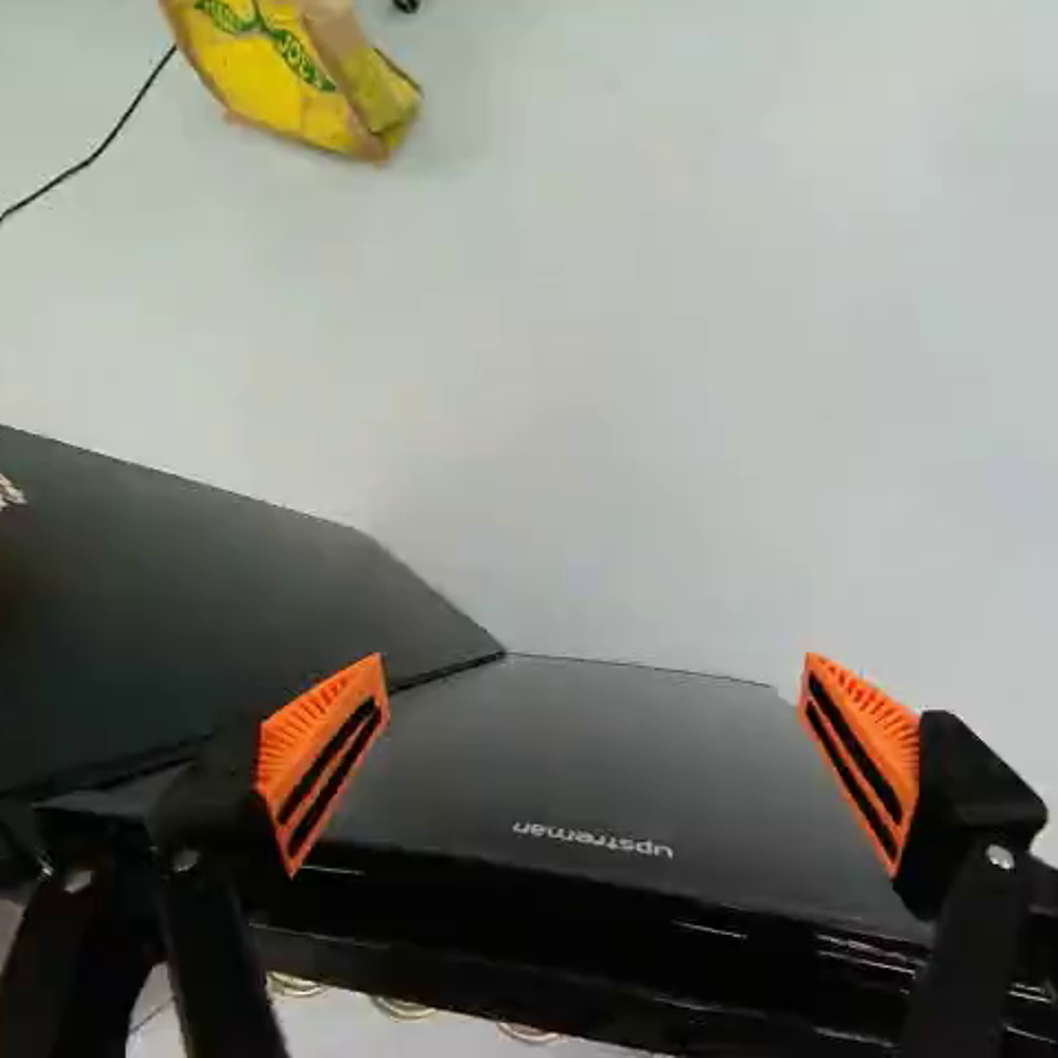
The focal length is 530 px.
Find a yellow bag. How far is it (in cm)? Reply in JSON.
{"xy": [292, 76], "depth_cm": 100.9}
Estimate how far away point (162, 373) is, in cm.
113.8
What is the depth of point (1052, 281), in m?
0.959
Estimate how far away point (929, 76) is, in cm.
103.0
